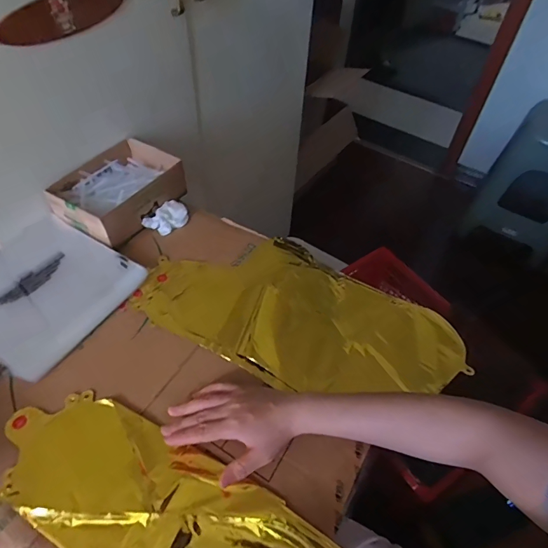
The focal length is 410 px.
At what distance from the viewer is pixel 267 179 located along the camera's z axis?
56.36 inches

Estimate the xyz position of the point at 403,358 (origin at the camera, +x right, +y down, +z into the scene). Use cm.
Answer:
(17.4, 11.4, 54.4)

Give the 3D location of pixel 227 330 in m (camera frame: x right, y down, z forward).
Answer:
(-0.062, 0.077, 0.550)

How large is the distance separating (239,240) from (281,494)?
380 millimetres

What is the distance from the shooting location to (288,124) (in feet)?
4.26

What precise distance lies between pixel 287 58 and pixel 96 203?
791 mm

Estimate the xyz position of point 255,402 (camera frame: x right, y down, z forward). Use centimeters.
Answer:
(-2.1, 14.4, 45.5)

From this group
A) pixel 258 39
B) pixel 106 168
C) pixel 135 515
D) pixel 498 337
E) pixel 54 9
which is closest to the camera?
pixel 135 515

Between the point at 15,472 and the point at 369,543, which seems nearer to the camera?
the point at 15,472

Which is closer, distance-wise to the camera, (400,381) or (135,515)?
(135,515)

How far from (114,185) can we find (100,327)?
24.6cm

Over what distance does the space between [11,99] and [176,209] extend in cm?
27.8

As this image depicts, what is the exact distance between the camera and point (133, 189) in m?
0.65

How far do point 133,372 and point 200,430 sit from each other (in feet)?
0.44

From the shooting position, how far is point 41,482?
0.42m

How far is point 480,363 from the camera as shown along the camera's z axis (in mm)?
1044

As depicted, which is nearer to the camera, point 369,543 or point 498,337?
point 369,543

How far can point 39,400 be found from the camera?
1.573 feet

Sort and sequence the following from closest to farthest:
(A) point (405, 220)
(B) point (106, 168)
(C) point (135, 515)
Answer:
(C) point (135, 515)
(B) point (106, 168)
(A) point (405, 220)

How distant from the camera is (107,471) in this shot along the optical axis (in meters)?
0.43

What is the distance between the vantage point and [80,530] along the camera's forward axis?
0.40 m

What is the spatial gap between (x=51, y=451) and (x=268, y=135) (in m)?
1.13

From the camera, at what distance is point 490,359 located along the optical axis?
1025 mm
